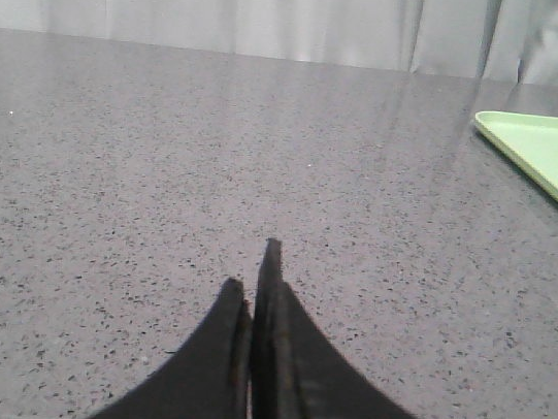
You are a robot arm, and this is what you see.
From the viewpoint of this photo, pixel x=11, y=369 is 19cm away.
The range from the camera to pixel x=306, y=187 is 36cm.
The depth of pixel x=99, y=35 is 72cm.
The camera's distance to pixel x=8, y=192 comes out to 30cm.
Weighing pixel x=211, y=243 against pixel x=478, y=351 for camera distance, the nearer is pixel x=478, y=351.
